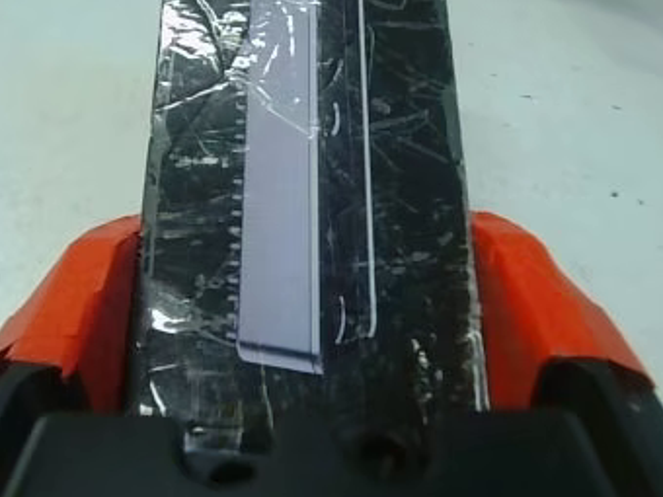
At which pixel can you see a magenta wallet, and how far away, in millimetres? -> Not visible
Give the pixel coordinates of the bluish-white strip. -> 287,147
